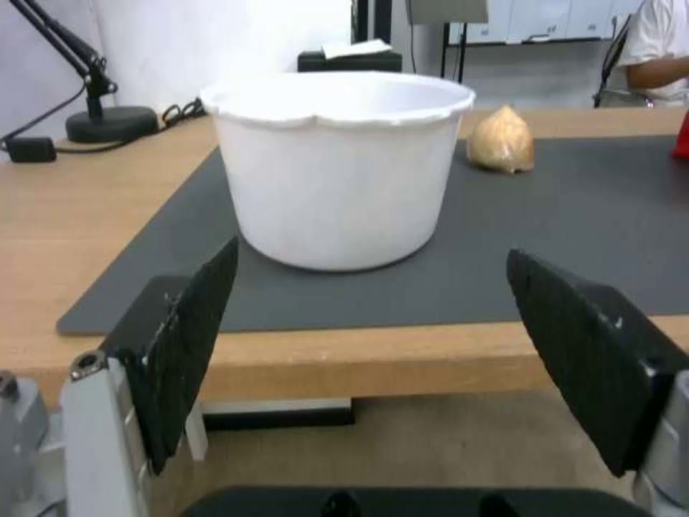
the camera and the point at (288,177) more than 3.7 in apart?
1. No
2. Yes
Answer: 2. Yes
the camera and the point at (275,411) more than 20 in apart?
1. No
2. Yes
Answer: 2. Yes
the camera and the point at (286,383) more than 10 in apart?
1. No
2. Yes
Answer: 1. No
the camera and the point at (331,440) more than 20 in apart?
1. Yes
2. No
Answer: 1. Yes
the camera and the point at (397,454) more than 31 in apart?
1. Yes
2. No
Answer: 1. Yes
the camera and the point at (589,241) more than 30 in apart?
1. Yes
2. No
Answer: 2. No
